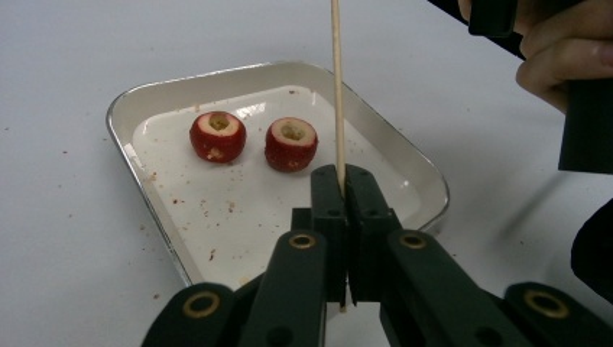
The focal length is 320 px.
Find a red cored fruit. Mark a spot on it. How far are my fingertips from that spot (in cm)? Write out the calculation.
Where the fingertips would meet: at (333, 194), depth ≈ 11.4 cm
Red cored fruit: at (217, 132), depth ≈ 16.3 cm
Forward = object depth − fingertip depth = 16.3 − 11.4 = 4.9 cm
Right of the fingertips ≈ -5.6 cm
Down from the fingertips ≈ -2.9 cm
Total distance = √(forward² + right² + down²) = √(4.9² + (-5.6)² + (-2.9)²) = 8.0 cm
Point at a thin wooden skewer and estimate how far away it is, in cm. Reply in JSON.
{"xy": [341, 174], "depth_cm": 9.2}
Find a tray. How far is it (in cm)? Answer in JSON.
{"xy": [220, 206], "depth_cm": 15.5}
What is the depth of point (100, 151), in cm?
16.3
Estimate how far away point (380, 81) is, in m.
0.282
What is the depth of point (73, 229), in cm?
13.4
